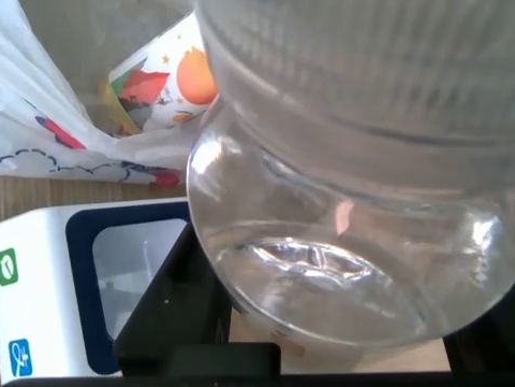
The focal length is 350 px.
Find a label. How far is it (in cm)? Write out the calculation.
Position in the image: (6, 259)
Edge pixels: (4, 251), (9, 284)
Size in the image = √((9 - 4)² + (284 - 251)²) = 33 px
Real size ≈ 1.6 cm
Distance from the camera = focal length × real size / size in the image = 350 × 1.6 / 33 = 17.0 cm
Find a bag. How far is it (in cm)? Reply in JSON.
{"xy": [26, 133], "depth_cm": 17.6}
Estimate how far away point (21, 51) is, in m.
0.154
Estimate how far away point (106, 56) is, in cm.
27.6
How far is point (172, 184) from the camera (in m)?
0.292
